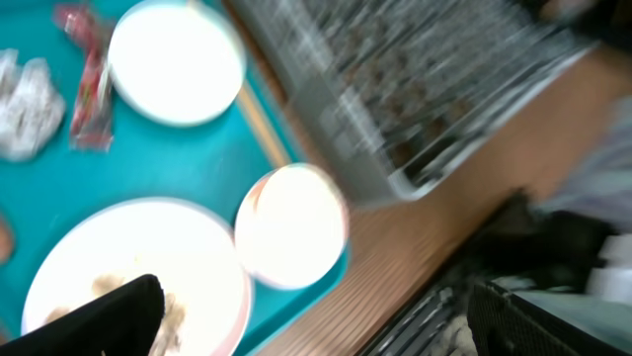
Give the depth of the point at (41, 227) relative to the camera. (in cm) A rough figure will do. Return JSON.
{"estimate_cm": 28}
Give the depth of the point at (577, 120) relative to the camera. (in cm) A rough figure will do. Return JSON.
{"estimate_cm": 64}
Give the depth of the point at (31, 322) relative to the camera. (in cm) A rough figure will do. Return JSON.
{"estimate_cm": 26}
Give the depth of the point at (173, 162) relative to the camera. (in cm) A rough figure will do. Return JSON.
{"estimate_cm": 33}
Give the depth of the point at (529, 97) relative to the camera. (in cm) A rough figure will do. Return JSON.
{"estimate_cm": 42}
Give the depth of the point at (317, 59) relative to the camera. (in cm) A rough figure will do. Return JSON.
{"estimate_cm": 32}
